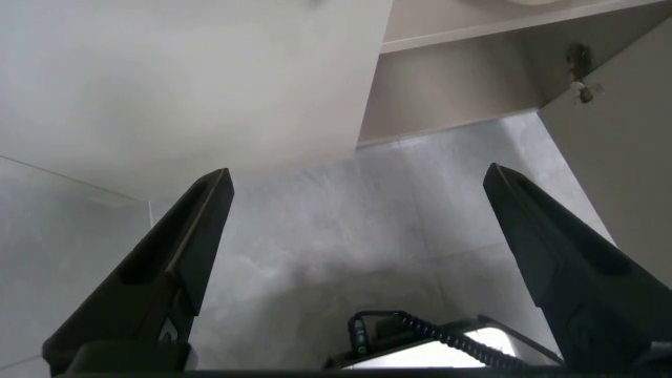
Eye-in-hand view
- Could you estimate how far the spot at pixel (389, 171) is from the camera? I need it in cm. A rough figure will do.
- I'd estimate 74 cm.
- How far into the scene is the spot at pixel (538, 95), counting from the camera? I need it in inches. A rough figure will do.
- It's 25 in away.
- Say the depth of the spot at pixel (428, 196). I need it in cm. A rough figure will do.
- 73 cm.
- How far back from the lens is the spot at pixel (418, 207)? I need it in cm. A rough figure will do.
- It's 72 cm away.
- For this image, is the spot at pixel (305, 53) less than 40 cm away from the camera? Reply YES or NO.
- YES.
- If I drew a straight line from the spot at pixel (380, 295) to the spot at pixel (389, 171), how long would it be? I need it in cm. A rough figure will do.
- It's about 26 cm.
